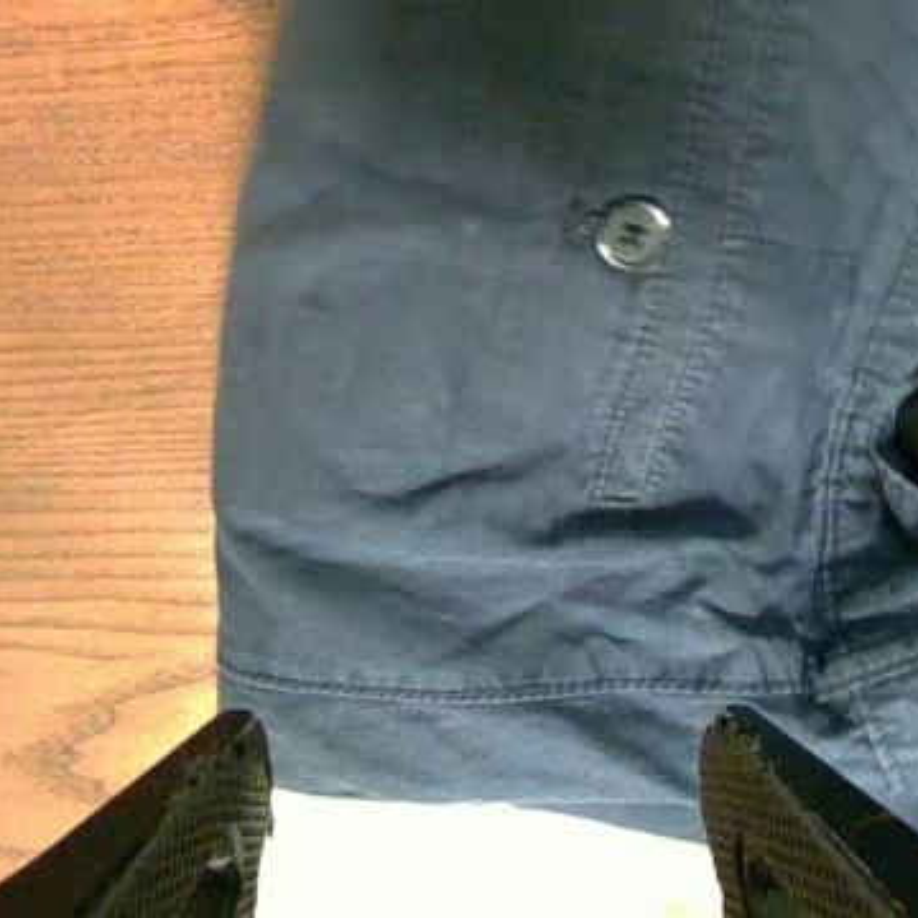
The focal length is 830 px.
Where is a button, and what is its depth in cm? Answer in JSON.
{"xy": [631, 238], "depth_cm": 21.8}
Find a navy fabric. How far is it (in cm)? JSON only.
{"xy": [587, 534], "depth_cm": 24.0}
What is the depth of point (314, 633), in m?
0.246
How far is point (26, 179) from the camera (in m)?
0.219
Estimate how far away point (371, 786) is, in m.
0.263
